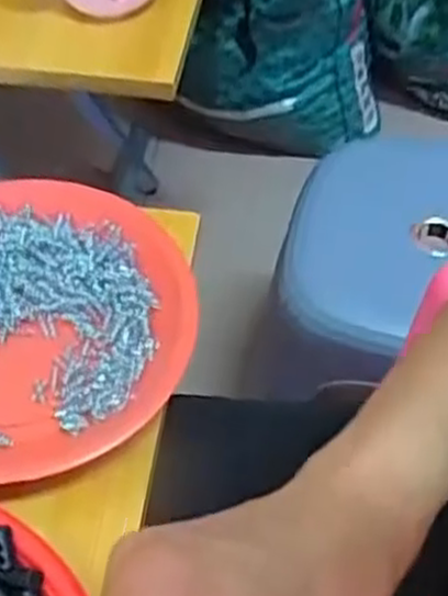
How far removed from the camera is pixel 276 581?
233 millimetres

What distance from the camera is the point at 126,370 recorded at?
16.96 inches

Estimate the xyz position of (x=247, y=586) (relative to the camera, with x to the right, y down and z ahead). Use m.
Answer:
(0.007, 0.082, 0.229)

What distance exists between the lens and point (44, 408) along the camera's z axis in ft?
1.390

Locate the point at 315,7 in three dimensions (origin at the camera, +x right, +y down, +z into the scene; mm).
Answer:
(115, -368, 1154)

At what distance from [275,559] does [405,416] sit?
85mm

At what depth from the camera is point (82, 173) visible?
126.3 cm

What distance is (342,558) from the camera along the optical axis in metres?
0.248

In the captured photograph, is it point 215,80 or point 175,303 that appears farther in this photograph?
point 215,80

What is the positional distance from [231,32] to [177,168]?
20.4 centimetres

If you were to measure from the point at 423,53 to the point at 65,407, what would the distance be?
40.44 inches

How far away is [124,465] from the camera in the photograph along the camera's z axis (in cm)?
41.4

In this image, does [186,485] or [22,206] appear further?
[22,206]

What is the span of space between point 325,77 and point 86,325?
86.9cm

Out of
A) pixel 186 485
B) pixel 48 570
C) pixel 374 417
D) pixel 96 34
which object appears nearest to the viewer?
pixel 374 417

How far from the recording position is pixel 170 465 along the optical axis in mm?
409

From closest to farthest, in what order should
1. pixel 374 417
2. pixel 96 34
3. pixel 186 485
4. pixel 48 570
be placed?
pixel 374 417, pixel 48 570, pixel 186 485, pixel 96 34

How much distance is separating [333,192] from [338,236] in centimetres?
4.6

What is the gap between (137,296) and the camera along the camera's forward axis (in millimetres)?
459

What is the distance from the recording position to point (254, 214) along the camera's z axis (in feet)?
3.885

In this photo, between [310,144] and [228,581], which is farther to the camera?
[310,144]

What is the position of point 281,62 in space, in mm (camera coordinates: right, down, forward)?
(74, -311, 1189)

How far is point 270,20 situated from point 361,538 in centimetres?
97.9
